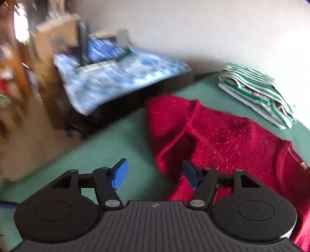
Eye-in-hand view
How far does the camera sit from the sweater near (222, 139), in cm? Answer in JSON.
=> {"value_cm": 24.8}
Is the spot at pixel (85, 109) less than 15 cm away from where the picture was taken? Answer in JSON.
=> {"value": false}
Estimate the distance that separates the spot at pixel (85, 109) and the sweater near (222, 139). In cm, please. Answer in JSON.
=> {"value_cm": 31.0}
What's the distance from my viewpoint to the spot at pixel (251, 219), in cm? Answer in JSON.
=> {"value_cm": 3.9}
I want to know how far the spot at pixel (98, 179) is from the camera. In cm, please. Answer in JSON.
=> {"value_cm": 7.6}
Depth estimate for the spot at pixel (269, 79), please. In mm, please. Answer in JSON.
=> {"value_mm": 315}
